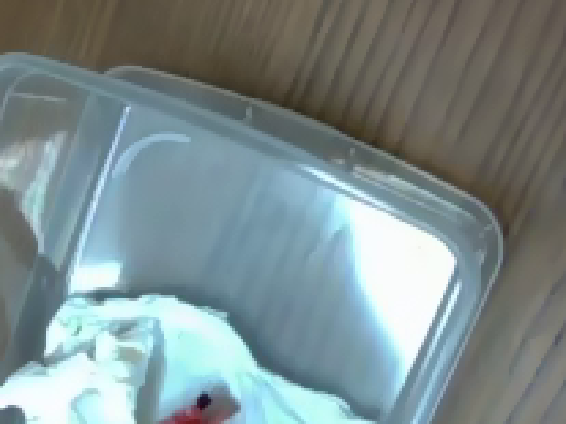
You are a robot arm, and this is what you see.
lens-to-point (159, 179) distance: 39.3 cm
point (326, 6) distance from viewpoint: 37.1 cm
distance from camera to point (159, 359): 38.8 cm
point (173, 108) depth (from camera): 37.7 cm
point (441, 291) / point (129, 419) distance: 14.1 cm
depth to point (176, 214): 39.3 cm
point (441, 291) depth (from camera): 36.3 cm
